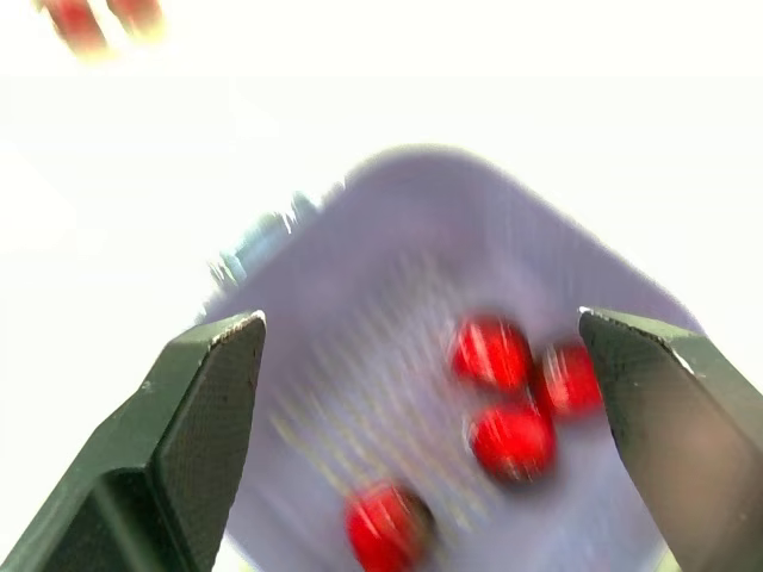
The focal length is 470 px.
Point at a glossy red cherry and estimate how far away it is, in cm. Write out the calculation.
Position in the image: (388, 521)
Endpoints: (346, 527), (433, 527)
Apparent size = 433 − 346 = 87 px
True size ≈ 3.3 cm
Distance = focal length × true size ÷ apparent size = 470 × 3.3 ÷ 87 = 17.8 cm
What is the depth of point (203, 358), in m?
0.070
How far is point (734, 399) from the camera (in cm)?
6.2
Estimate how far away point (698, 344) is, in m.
0.073
